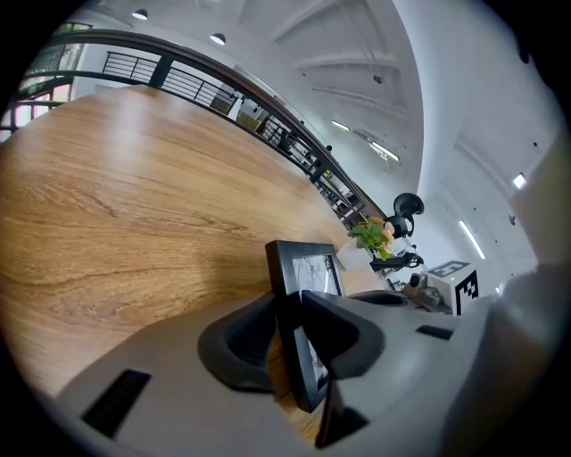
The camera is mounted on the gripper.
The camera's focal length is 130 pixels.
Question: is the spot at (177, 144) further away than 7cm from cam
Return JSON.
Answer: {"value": true}

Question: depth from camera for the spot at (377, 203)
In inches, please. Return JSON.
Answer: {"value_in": 171.2}

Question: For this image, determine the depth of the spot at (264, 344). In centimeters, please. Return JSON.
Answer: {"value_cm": 7.6}

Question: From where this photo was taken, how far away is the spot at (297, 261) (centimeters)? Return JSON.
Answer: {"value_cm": 11.4}

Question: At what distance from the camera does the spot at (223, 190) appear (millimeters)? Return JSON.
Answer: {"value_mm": 187}

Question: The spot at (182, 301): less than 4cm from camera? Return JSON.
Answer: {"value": false}

